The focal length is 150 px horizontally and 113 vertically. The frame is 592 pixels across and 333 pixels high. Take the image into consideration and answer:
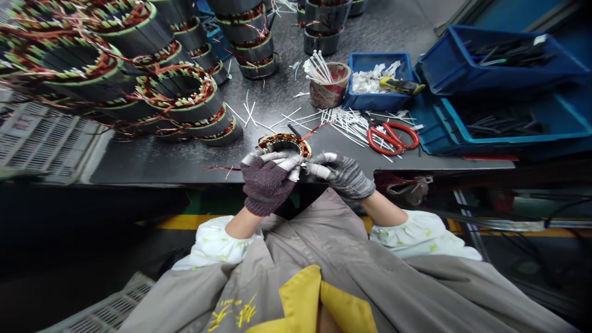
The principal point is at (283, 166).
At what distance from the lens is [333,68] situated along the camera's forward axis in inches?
13.79

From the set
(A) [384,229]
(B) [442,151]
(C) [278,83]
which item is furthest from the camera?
(C) [278,83]

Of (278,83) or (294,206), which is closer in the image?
(278,83)

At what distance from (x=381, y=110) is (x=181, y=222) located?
140.9cm

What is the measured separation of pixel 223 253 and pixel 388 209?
11.80 inches

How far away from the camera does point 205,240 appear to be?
0.256 meters

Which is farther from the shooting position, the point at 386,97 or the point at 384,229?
the point at 386,97

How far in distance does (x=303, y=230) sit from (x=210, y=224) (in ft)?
0.656

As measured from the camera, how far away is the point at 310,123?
1.299 feet

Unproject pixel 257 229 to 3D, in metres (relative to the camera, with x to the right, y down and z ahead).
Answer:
(-0.059, 0.188, 0.332)

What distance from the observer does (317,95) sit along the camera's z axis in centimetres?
36.5

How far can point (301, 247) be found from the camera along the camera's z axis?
0.269 meters

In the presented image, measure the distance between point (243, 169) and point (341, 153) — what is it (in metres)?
0.239

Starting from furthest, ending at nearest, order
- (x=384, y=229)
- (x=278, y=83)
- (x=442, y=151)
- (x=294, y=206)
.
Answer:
1. (x=294, y=206)
2. (x=278, y=83)
3. (x=442, y=151)
4. (x=384, y=229)

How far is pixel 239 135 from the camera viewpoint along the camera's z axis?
1.275 feet

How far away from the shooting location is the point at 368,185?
252 millimetres

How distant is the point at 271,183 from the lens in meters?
0.222

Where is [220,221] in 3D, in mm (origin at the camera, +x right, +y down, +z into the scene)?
(-135, 156, 314)

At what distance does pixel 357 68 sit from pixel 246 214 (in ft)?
1.932

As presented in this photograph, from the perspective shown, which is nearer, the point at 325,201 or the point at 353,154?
the point at 353,154

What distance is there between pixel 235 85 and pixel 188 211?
1.134 meters

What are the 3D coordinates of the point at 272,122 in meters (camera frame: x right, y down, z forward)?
(-0.029, -0.161, 0.403)

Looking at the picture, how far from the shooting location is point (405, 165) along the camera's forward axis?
0.340m
